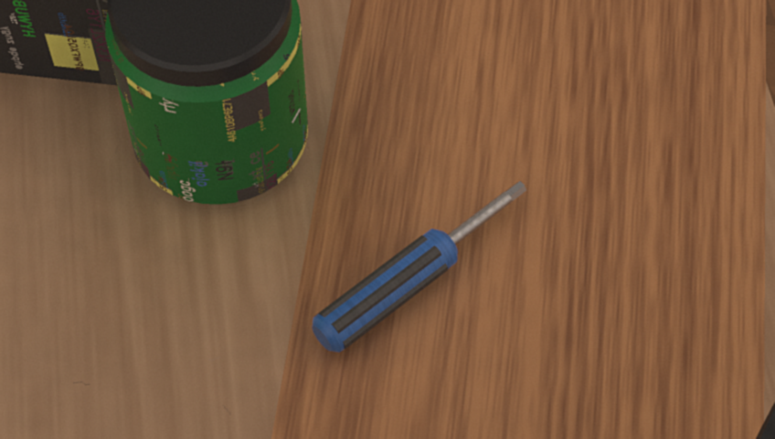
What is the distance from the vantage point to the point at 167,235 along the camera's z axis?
2.468ft

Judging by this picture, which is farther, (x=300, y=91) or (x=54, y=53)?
(x=54, y=53)

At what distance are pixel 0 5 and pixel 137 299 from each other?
161mm

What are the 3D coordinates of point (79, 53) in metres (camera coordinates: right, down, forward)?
(-0.157, -0.084, 0.777)

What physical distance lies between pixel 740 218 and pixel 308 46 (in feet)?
0.79

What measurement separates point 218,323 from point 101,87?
15.4 centimetres

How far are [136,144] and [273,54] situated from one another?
0.10 metres

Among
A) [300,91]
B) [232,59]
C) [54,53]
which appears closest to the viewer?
[232,59]

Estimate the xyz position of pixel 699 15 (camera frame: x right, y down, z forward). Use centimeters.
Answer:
(16.8, -11.0, 82.3)

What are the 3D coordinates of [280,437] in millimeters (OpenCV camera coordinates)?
(-49, 100, 697)

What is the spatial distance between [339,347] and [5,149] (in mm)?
209

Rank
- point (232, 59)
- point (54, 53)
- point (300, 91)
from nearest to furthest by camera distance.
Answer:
1. point (232, 59)
2. point (300, 91)
3. point (54, 53)

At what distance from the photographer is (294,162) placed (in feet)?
2.50

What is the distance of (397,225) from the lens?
75.5 cm

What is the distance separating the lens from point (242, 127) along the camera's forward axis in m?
0.70

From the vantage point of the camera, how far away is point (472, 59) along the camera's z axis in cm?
80.7

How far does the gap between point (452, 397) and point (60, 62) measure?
269mm

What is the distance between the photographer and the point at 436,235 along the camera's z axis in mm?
728

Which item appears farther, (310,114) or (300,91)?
(310,114)

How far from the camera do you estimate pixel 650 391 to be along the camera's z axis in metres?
0.71

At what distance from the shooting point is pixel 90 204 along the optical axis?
2.497ft

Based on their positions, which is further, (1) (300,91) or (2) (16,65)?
(2) (16,65)

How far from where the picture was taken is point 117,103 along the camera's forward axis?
79.2 centimetres
